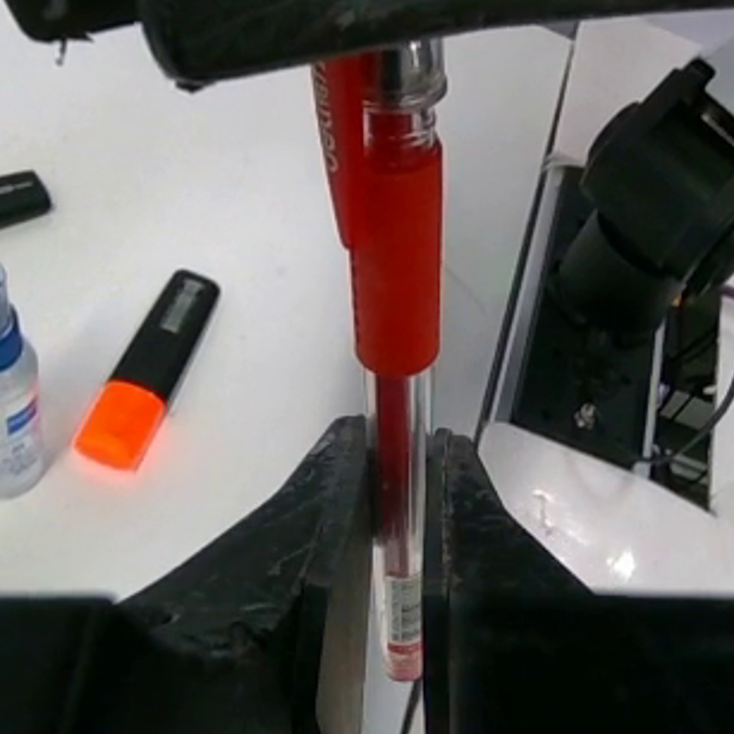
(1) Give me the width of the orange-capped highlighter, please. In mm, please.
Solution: 27 millimetres
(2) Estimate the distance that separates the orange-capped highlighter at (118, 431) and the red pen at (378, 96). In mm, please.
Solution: 331 millimetres
